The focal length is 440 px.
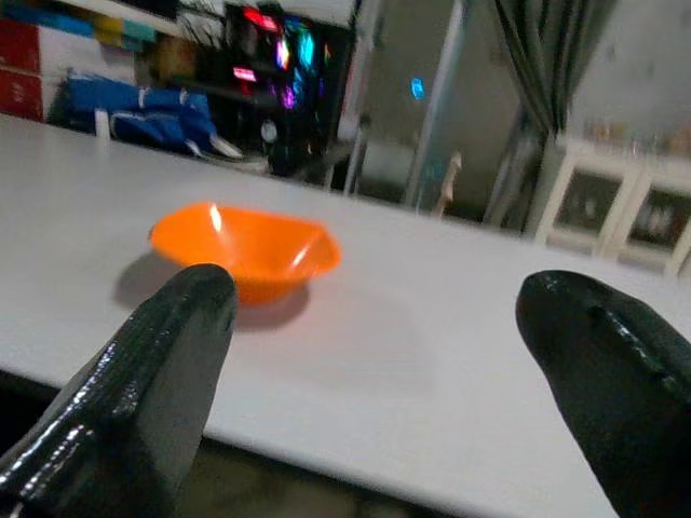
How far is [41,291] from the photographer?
0.354 meters

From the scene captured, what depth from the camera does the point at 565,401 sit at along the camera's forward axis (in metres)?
0.087

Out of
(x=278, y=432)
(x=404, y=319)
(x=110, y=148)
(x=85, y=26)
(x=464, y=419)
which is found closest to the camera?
(x=278, y=432)

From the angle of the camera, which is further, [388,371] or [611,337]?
[388,371]

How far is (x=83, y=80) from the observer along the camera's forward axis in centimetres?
95.9

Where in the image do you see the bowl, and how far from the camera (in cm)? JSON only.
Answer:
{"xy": [242, 248], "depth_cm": 47.4}

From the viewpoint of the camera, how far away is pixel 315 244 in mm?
468

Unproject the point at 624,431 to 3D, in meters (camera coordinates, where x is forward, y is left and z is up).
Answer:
(0.070, -0.045, -0.029)

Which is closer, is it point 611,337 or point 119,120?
point 611,337

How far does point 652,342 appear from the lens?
67 millimetres

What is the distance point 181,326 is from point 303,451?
0.209 meters

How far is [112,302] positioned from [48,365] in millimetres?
87

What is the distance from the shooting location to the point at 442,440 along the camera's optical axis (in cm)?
28.4

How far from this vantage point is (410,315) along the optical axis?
43.9cm

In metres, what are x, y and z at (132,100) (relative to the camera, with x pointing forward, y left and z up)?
(0.956, 0.471, 0.336)

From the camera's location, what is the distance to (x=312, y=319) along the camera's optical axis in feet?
1.302

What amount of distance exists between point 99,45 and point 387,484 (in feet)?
4.245

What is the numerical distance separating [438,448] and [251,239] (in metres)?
0.297
